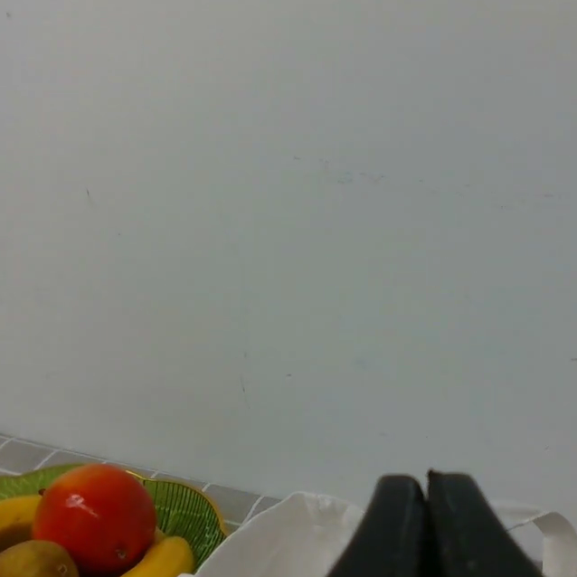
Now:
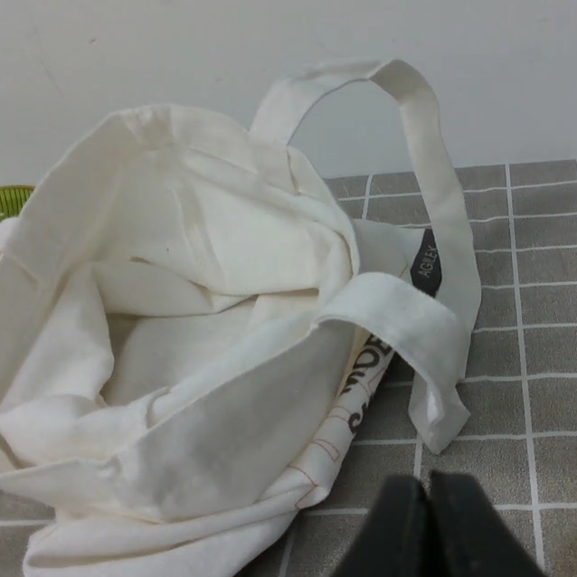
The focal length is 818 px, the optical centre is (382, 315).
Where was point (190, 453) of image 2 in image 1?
out of view
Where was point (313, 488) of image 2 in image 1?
out of view
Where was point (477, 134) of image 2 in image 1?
out of view
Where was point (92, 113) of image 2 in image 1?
[265, 433]
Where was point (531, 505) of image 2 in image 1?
out of view
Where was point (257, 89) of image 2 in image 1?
[413, 454]
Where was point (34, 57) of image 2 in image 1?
[234, 380]
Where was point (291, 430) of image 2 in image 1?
out of view
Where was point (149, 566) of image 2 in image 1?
out of view
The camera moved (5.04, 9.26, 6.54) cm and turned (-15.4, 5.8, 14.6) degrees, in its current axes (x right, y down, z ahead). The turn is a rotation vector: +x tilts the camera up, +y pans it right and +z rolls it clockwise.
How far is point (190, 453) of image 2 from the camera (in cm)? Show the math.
Match in image 1: out of view, so can't triangulate
Depth by eye ≈ 28.5 cm
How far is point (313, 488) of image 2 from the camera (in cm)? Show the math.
Match in image 1: out of view, so can't triangulate
Depth by eye ≈ 30.5 cm
